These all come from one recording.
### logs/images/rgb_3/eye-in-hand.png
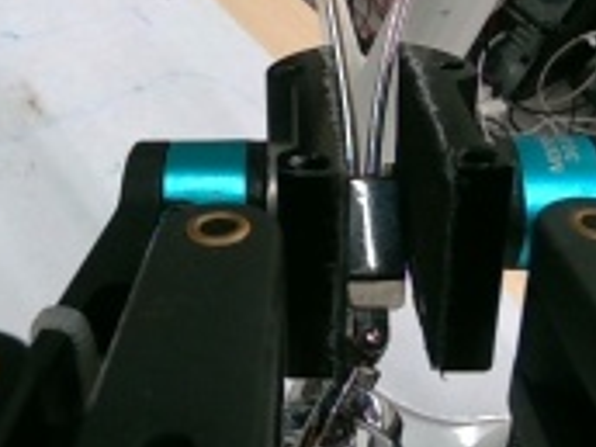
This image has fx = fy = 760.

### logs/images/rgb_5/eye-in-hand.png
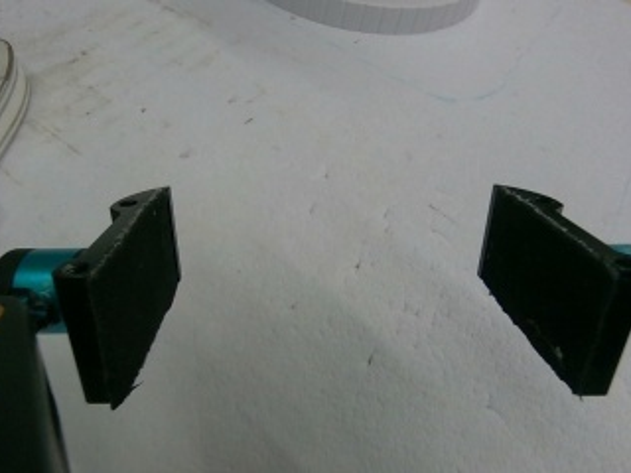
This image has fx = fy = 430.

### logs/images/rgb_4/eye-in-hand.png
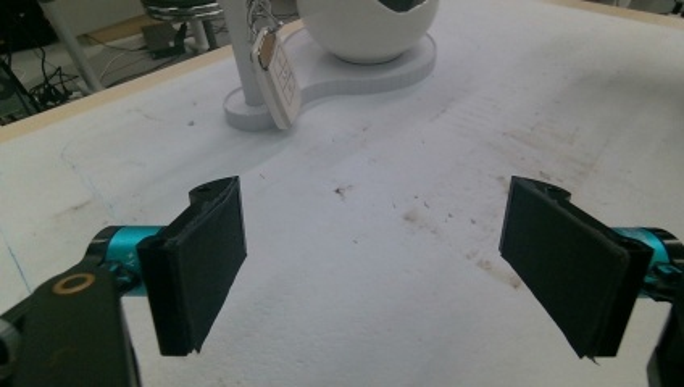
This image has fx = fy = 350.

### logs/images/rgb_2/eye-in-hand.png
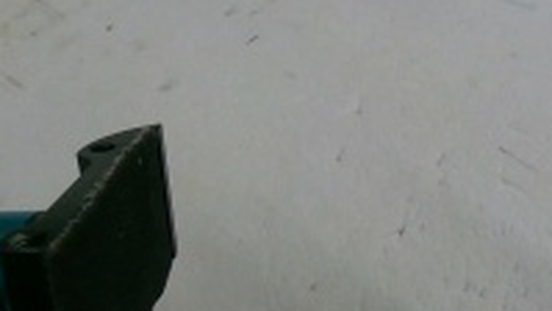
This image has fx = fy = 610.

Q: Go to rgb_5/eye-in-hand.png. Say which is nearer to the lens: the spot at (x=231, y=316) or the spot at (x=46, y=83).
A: spot at (x=231, y=316)
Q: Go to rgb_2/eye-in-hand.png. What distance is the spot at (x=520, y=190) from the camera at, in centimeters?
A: 15.8
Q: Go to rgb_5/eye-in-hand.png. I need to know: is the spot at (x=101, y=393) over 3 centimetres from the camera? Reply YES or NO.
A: YES
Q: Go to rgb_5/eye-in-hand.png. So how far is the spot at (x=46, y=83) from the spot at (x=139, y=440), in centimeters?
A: 15.3
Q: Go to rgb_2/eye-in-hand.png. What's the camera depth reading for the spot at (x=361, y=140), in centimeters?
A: 16.9
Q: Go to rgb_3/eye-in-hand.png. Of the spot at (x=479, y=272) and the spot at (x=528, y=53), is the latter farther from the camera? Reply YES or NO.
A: YES
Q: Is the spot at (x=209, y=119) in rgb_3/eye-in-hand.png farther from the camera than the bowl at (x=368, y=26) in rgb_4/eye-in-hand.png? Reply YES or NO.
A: YES
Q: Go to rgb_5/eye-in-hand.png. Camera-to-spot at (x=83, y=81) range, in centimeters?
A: 18.0
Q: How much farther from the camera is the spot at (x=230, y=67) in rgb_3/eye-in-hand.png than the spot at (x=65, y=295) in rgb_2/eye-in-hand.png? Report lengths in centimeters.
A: 32.2
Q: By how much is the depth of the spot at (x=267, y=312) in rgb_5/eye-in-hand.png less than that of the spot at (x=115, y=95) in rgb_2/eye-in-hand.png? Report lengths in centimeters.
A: 4.3
